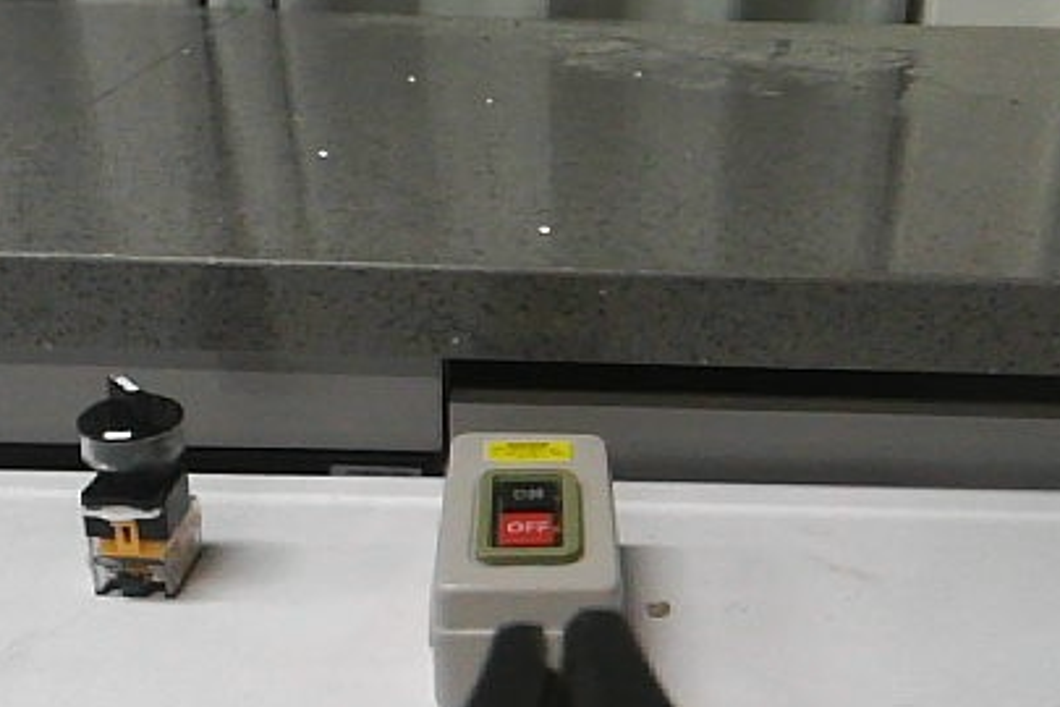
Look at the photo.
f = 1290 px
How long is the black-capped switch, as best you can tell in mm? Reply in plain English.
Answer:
It measures roughly 75 millimetres.
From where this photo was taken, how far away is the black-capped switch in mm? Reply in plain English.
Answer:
Its depth is about 437 millimetres.
